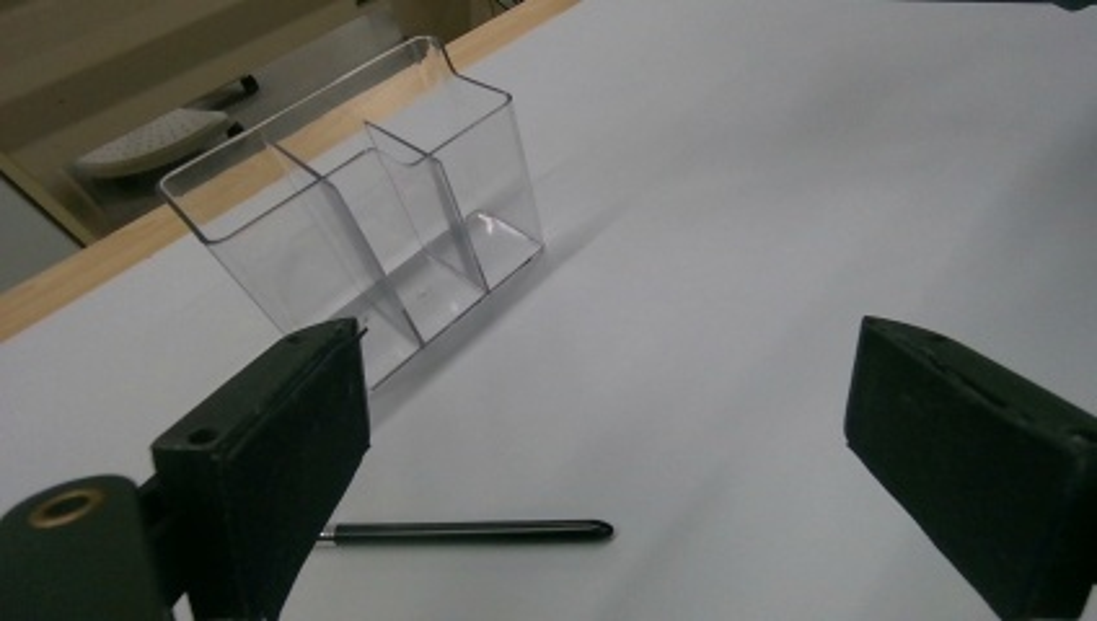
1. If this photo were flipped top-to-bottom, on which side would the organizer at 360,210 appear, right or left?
left
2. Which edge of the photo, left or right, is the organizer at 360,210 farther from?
right
